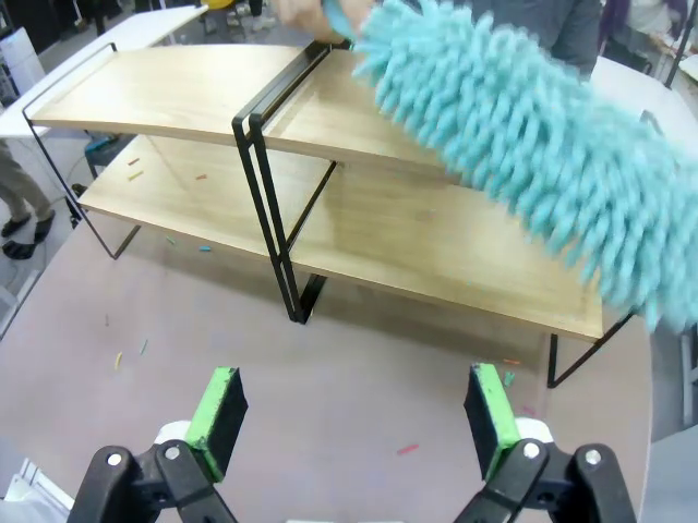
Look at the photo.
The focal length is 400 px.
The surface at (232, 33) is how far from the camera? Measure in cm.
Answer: That's 364.3 cm.
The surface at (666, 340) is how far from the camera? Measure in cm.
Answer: That's 141.9 cm.
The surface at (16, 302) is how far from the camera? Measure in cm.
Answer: That's 147.0 cm.
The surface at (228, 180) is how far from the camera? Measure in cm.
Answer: That's 56.4 cm.
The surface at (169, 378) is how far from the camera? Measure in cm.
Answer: That's 55.1 cm.
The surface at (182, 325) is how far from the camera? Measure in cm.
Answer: That's 60.3 cm.
